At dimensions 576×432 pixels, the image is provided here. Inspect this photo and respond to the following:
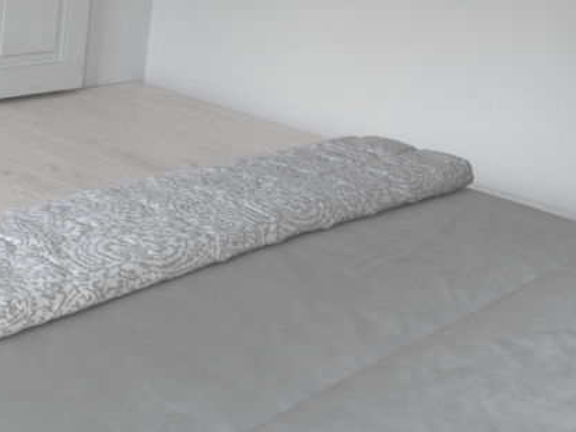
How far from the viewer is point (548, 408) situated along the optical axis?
1.52 meters

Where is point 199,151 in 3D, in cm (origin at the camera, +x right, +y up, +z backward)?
(-33, 24, -465)

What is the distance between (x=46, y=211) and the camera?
195 cm

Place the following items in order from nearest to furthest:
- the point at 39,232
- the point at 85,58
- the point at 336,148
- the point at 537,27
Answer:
the point at 39,232, the point at 336,148, the point at 537,27, the point at 85,58

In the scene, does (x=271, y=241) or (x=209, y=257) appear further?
(x=271, y=241)

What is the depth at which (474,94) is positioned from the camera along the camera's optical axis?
475 cm

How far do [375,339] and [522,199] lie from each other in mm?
2941

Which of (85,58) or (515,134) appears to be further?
(85,58)

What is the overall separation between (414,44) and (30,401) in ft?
11.7

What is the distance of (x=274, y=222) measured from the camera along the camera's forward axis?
2062mm

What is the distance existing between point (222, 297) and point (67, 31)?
3509 millimetres

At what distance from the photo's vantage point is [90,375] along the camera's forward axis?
1.56 m

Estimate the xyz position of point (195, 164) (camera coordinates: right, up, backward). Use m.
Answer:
(-0.34, 0.19, -4.49)

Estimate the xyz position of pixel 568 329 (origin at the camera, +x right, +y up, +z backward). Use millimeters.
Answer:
(379, -151, -1757)

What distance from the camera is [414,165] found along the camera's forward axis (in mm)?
2547

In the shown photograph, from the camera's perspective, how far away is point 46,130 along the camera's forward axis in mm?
4650

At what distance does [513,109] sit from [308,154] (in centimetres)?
231

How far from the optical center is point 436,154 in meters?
2.65

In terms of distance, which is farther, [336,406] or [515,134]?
[515,134]

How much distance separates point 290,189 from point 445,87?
2699mm

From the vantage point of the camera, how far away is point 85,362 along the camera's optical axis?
1593 mm

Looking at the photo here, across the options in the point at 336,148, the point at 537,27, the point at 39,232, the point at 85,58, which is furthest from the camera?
the point at 85,58

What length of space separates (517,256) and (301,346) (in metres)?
0.65
